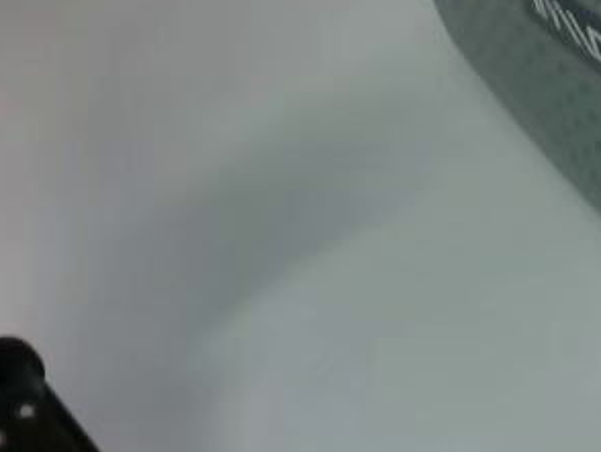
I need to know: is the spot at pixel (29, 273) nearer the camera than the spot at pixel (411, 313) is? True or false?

False

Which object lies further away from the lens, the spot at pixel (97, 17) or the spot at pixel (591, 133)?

spot at pixel (97, 17)

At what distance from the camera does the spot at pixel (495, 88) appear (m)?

0.407

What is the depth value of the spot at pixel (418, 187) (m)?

0.417

